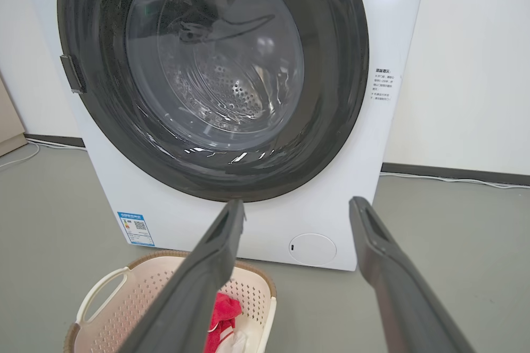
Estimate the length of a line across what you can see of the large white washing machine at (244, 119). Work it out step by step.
True span ≈ 62.3 cm
Endpoints: (76, 119), (391, 119)
Apparent span = 391 − 76 = 315 px
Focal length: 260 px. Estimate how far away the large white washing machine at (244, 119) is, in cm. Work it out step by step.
Distance = focal length × true span ÷ apparent span = 260 × 62.3 ÷ 315 = 51.4 cm
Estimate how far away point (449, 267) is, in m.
0.710
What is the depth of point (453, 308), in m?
0.591
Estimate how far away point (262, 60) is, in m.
0.462
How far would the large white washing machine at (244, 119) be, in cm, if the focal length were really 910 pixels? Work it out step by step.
Distance = focal length × true span ÷ apparent span = 910 × 62.3 ÷ 315 = 180.0 cm
